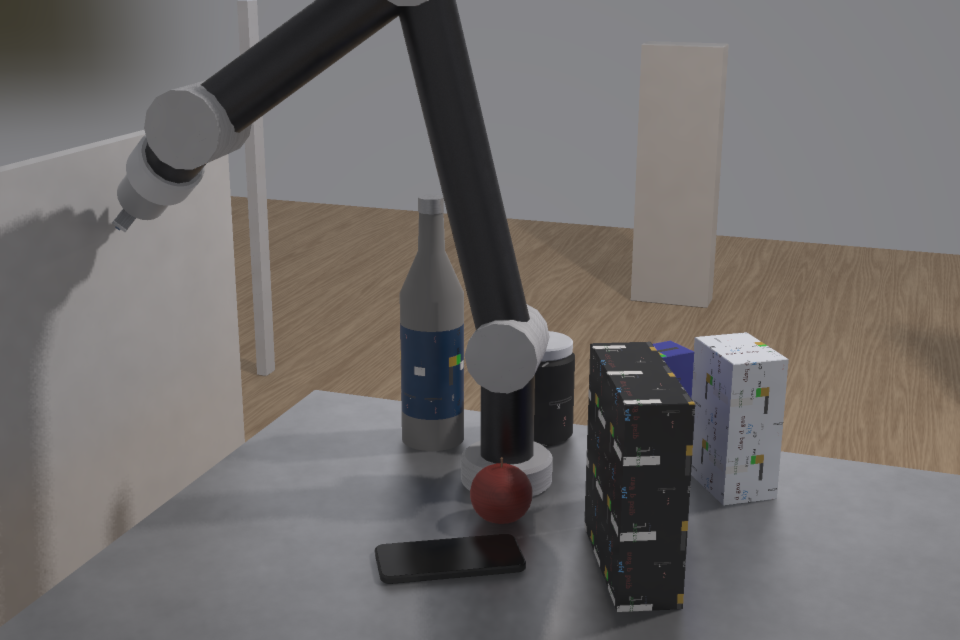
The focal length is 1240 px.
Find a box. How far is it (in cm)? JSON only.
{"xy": [738, 417], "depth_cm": 131.1}
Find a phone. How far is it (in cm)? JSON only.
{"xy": [449, 558], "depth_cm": 120.9}
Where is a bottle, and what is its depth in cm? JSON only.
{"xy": [432, 339], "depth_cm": 143.4}
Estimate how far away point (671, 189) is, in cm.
461.9
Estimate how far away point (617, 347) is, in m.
1.217
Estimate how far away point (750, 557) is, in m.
1.230
